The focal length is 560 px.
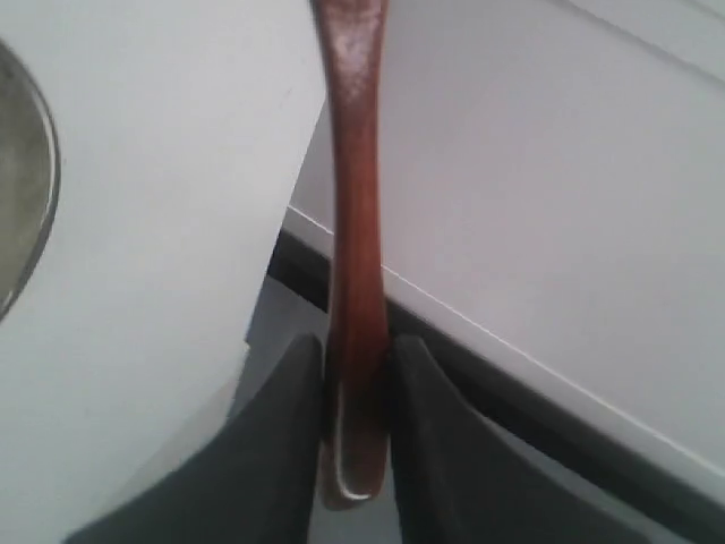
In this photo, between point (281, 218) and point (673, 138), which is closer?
point (281, 218)

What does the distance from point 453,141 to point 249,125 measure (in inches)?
22.57

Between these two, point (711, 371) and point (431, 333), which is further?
point (431, 333)

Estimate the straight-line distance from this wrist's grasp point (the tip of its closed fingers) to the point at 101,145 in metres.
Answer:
0.238

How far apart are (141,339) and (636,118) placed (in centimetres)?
71.2

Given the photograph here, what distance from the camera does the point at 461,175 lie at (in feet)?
3.102

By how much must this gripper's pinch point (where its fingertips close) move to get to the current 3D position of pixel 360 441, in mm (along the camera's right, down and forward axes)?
(-2, 8, 1)

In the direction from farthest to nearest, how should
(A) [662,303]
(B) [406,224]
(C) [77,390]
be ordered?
(B) [406,224] > (A) [662,303] > (C) [77,390]

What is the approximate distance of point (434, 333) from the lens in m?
1.099

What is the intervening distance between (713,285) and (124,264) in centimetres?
82.5

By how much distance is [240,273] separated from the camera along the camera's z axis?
55.0cm

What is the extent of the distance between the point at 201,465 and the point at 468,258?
94.7 cm

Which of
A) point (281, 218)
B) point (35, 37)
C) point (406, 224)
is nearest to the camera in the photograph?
point (35, 37)

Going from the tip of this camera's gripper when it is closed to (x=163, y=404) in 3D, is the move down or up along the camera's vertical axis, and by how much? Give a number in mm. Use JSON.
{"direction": "down", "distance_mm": 119}

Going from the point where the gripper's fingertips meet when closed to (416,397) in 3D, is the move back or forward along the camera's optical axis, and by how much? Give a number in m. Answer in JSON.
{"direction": "back", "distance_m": 0.020}

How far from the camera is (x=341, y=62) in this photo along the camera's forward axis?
10.8 centimetres

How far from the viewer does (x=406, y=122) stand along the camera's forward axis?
0.957 meters

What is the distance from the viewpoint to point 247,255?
541mm

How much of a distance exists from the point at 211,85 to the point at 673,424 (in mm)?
947

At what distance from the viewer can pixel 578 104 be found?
82.4 centimetres

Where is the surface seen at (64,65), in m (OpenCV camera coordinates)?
(-0.130, -0.080, 0.247)

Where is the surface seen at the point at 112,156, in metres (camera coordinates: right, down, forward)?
(-0.135, -0.049, 0.306)

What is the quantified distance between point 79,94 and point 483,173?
74.4 centimetres

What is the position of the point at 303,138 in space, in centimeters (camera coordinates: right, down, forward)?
(-5.3, -9.9, 51.0)

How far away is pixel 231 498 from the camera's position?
0.069 meters

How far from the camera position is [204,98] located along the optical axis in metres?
0.350
